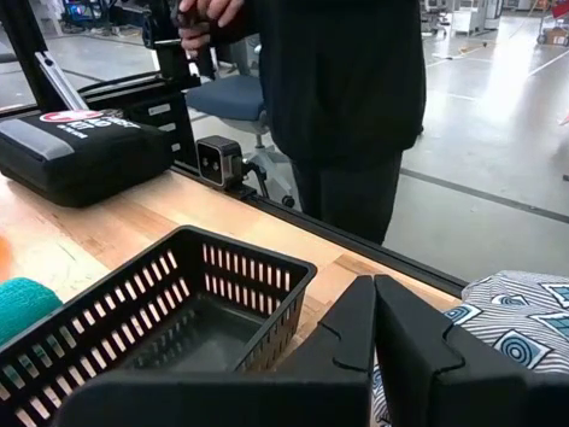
1. Is the left half of the image free of the teal-green bandage roll at (10, 308)?
no
2. For a narrow frame that holds only half the photo, right or left, which half should go in so the part of the black basket at (192, 311) is included?
left
